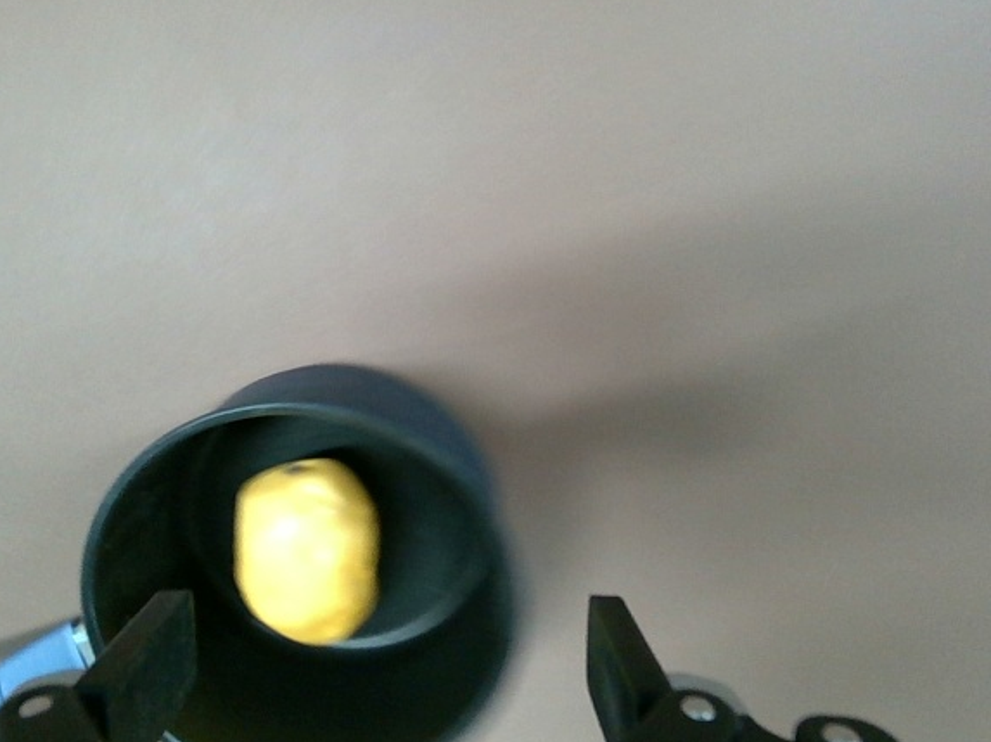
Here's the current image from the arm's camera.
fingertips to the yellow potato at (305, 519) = 12.5 centimetres
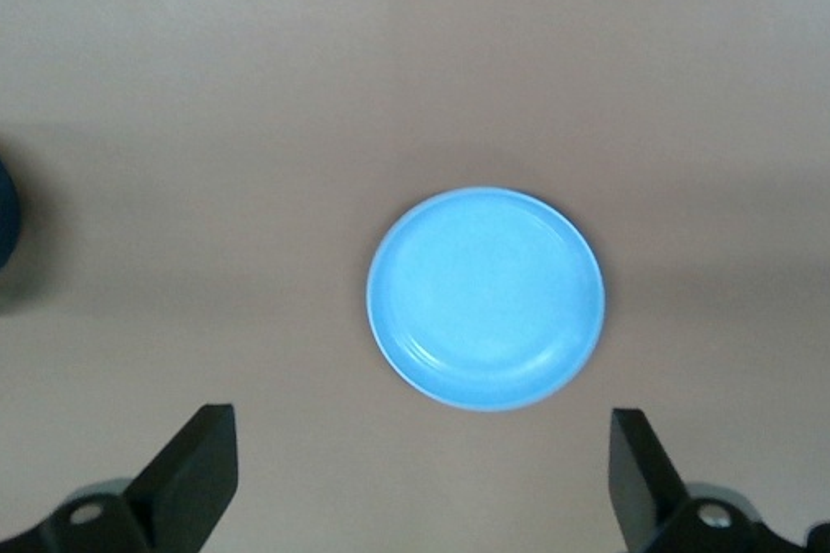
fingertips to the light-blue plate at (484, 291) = 37.9 centimetres
